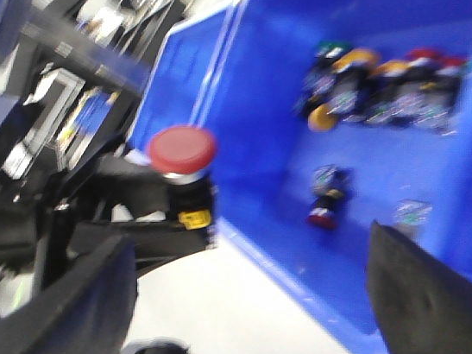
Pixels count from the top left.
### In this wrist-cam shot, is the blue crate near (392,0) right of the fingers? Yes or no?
Yes.

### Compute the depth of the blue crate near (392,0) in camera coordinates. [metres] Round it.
About 0.48 metres.

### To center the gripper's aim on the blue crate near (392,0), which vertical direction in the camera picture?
Up.

